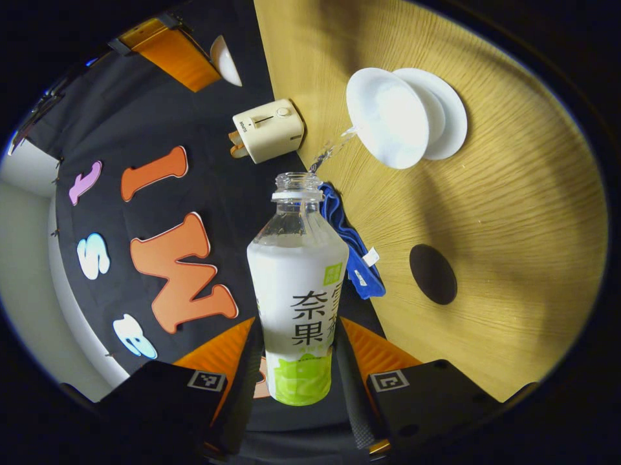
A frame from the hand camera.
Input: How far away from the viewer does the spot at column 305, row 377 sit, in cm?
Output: 10.5 centimeters.
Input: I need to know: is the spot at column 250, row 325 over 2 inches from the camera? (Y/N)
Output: Y.
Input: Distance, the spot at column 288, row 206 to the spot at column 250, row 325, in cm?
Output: 8.9 centimeters.
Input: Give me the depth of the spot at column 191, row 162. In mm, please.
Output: 539 millimeters.
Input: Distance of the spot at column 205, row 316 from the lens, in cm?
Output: 47.6 centimeters.
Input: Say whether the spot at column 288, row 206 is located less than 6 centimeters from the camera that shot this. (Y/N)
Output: N.
